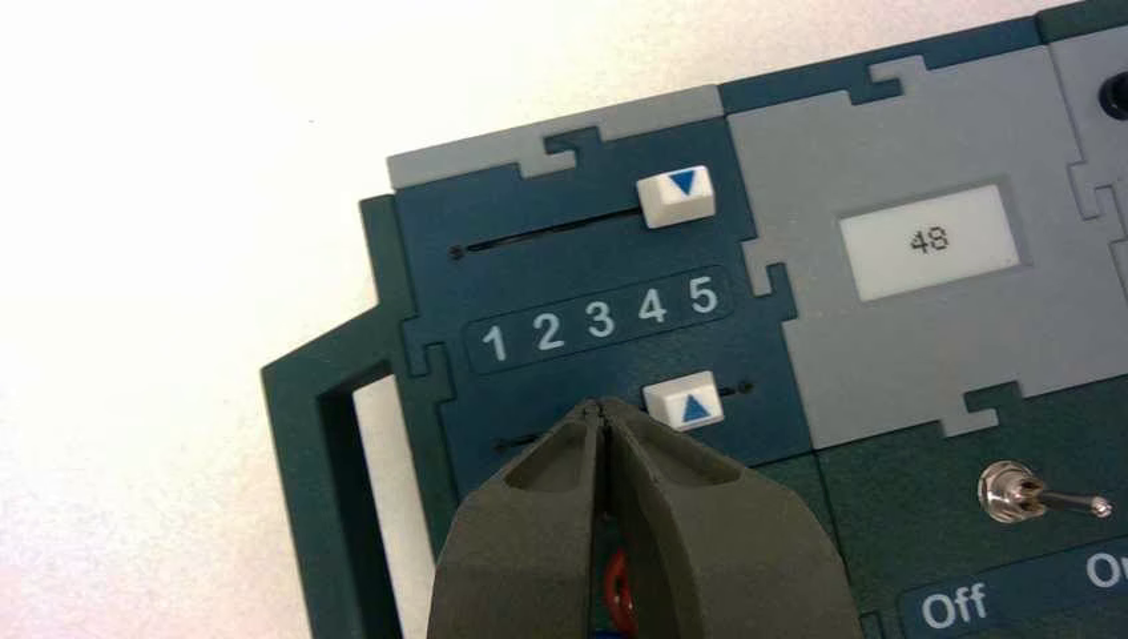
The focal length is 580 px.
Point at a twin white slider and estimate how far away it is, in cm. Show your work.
Location: (675, 197)
Opposite edges: (642, 205), (713, 189)
Size in the image = √((713 - 642)² + (205 - 189)²) = 73 px
Physical size ≈ 1.9 cm
Distance = focal length · physical size / size in the image = 580 · 1.9 / 73 = 15.1 cm
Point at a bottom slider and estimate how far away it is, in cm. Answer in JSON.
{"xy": [683, 404], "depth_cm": 14.7}
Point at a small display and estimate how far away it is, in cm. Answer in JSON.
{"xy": [930, 240], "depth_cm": 16.6}
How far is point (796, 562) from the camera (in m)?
0.070
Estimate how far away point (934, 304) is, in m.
0.164
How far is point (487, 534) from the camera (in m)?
0.075
